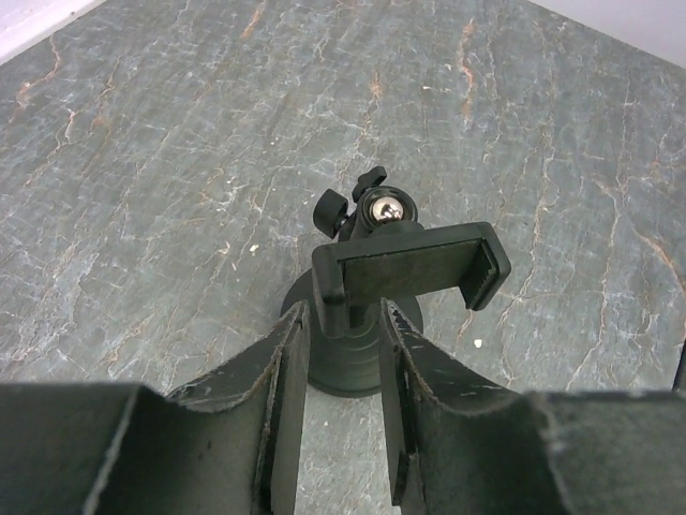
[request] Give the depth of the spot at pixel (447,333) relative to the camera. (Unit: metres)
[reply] 0.342 metres
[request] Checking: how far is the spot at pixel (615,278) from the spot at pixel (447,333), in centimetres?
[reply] 17.0 centimetres
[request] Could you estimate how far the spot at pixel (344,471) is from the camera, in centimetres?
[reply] 29.2 centimetres
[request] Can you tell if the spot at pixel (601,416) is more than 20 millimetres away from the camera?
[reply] Yep
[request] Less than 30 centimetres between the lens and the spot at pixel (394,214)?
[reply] Yep
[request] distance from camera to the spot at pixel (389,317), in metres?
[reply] 0.125 metres
